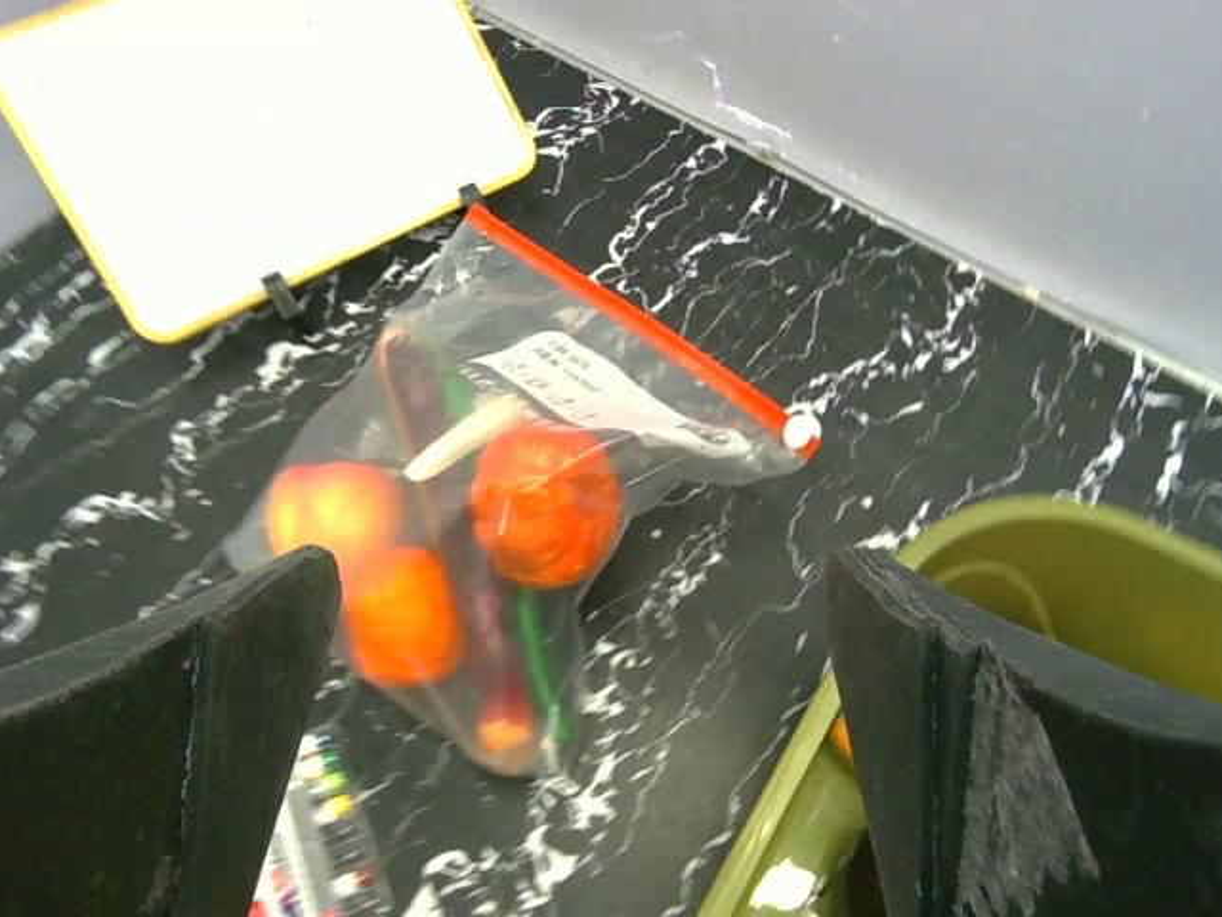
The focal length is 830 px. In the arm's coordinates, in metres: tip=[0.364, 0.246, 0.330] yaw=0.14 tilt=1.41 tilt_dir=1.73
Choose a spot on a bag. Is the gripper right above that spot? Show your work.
Bag: at (531, 409)
Spot straight below the gripper: (648, 810)
Offset right in the image ≈ -0.047 m
Offset up in the image ≈ 0.164 m
Image right, in the arm's axes = (cos(yaw), sin(yaw)) = (cos(0.14), sin(0.14)) = (0.990, 0.140)
Image up, in the arm's axes = (-sin(yaw), cos(yaw)) = (-0.140, 0.990)
Move = offset right * image right + offset up * image up = -0.047 * (0.990, 0.140) + 0.164 * (-0.140, 0.990) = (-0.069, 0.156) m
Target = tip + move = (0.364, 0.246) + (-0.069, 0.156) = (0.295, 0.402) m
Length of the move = sqrt((-0.069)^2 + 0.156^2) = 0.171 m
Lined up (within 0.02 m)? 0.171 >= 0.02, so no
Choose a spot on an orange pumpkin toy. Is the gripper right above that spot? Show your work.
Orange pumpkin toy: at (548, 497)
Spot straight below the gripper: (648, 810)
Offset right in the image ≈ -0.035 m
Offset up in the image ≈ 0.110 m
Image right, in the arm's axes = (cos(yaw), sin(yaw)) = (cos(0.14), sin(0.14)) = (0.990, 0.140)
Image up, in the arm's axes = (-sin(yaw), cos(yaw)) = (-0.140, 0.990)
Move = offset right * image right + offset up * image up = -0.035 * (0.990, 0.140) + 0.110 * (-0.140, 0.990) = (-0.050, 0.104) m
Target = tip + move = (0.364, 0.246) + (-0.050, 0.104) = (0.314, 0.350) m
Length of the move = sqrt((-0.050)^2 + 0.104^2) = 0.115 m
Lined up (within 0.02 m)? 0.115 >= 0.02, so no
